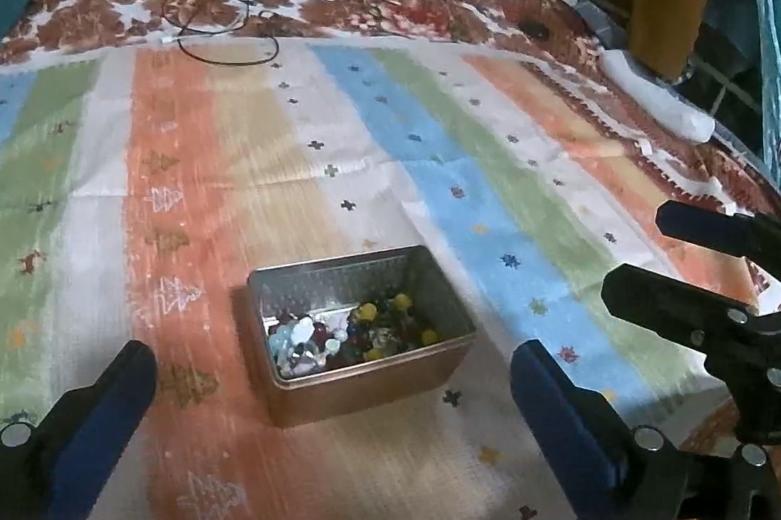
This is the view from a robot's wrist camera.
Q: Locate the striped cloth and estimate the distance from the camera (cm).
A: column 210, row 196, 44.0 cm
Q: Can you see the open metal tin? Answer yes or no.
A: yes
